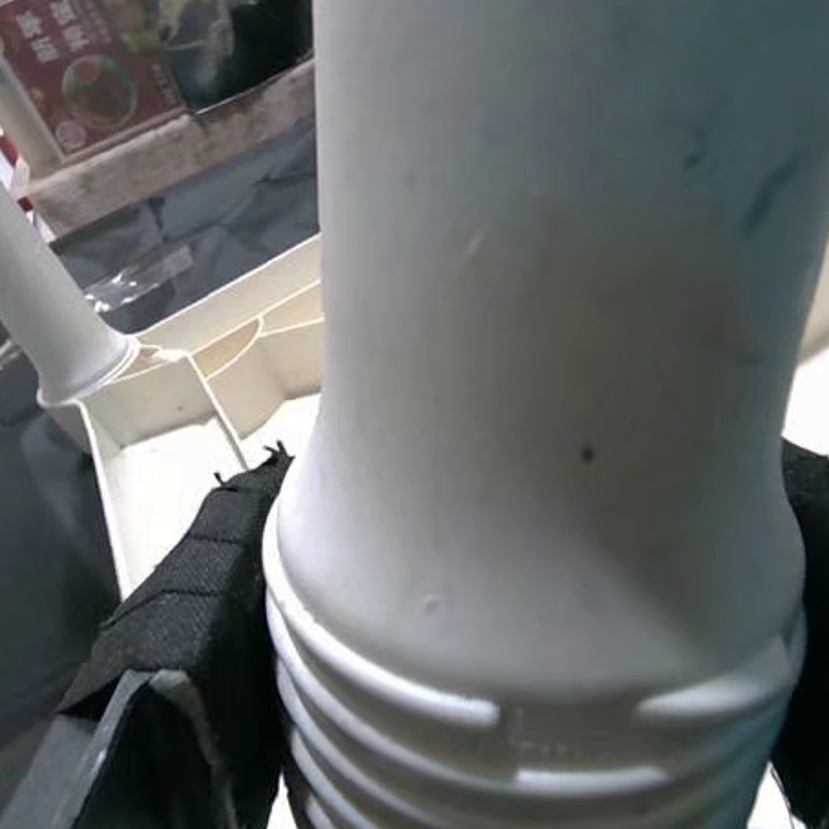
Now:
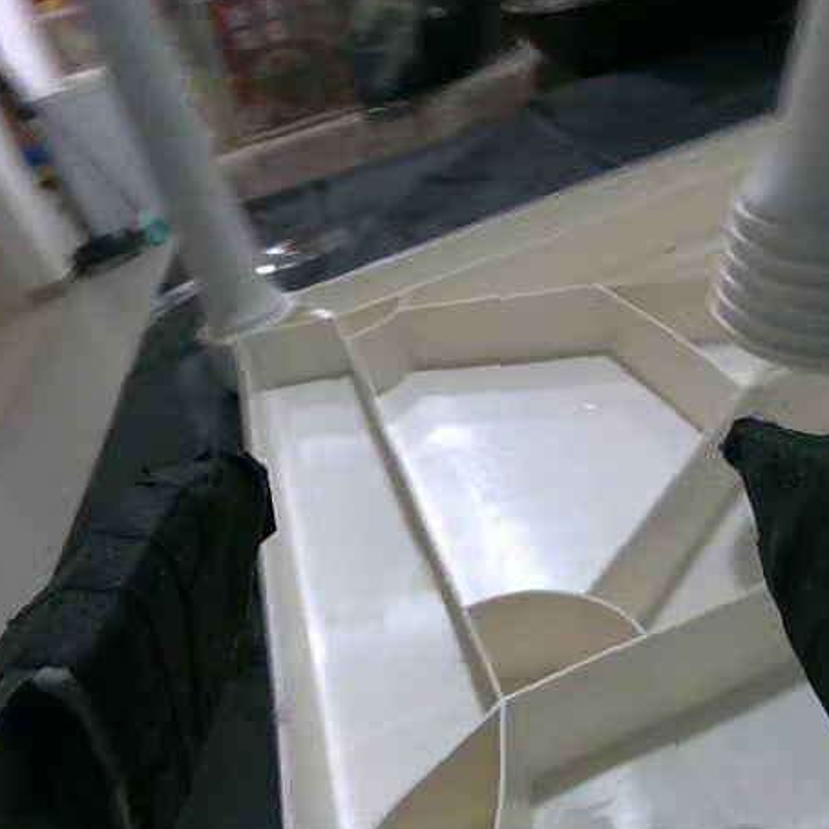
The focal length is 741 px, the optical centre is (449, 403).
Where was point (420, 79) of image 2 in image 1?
[246, 72]
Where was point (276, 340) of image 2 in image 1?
[124, 392]
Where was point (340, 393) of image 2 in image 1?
[207, 438]
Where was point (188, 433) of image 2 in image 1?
[43, 511]
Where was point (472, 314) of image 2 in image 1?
hidden
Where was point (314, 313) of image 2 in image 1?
[164, 354]
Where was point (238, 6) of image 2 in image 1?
[26, 13]
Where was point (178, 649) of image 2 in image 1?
on the gripper
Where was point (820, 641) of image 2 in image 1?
on the gripper
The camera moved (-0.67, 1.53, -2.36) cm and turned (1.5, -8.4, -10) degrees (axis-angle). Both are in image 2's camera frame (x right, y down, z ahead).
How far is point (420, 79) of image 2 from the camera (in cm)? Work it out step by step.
Match in image 1: (246, 72)
Lens distortion: small
Without the rotation = (246, 72) rotated by (-1.5, 8.4, 10) degrees = (416, 82)
Parallax in x = 416 - 420 = -4 px, too small to triangulate
Depth by eye ≈ 101.1 cm
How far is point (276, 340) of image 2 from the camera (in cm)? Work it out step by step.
Match in image 1: (124, 392)
Lens distortion: small
Without the rotation = (124, 392) rotated by (-1.5, 8.4, 10) degrees = (251, 367)
Parallax in y = 367 - 340 = 27 px
Pixels from centre = 367 - 403 = -36 px
Depth = (focal length * move down - pixels from centre * move ahead) / parallax = (741 * 1.53 - (-36) * (-2.36)) / 27 = (1133.73 - 84.96) / 27 = 1048.77 / 27 = 38.8 cm
